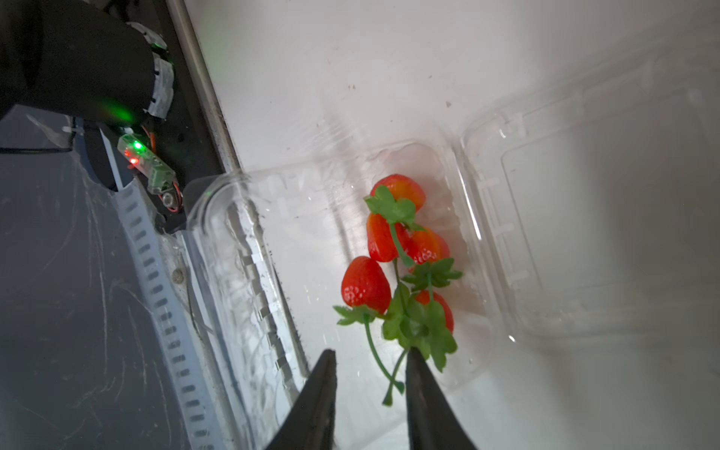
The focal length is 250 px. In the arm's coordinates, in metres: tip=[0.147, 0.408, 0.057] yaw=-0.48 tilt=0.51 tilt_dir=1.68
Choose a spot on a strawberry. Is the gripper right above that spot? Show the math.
Strawberry: pixel (365, 287)
Going straight down, the gripper lands at: (377, 335)
Error right in the picture: about -0.004 m
Error up in the picture: about 0.024 m
Picture right, in the arm's axes = (cos(yaw), sin(yaw)) = (cos(-0.48), sin(-0.48)) = (0.887, -0.462)
Picture up, in the arm's axes = (-sin(yaw), cos(yaw)) = (0.462, 0.887)
Move = error right * picture right + error up * picture up = -0.004 * (0.887, -0.462) + 0.024 * (0.462, 0.887) = (0.008, 0.023) m
New position = tip + move = (0.147, 0.408) + (0.008, 0.023) = (0.155, 0.431) m
Length of the move = sqrt(0.008^2 + 0.023^2) = 0.024 m
Lined up (within 0.02 m)? 0.024 >= 0.02, so no
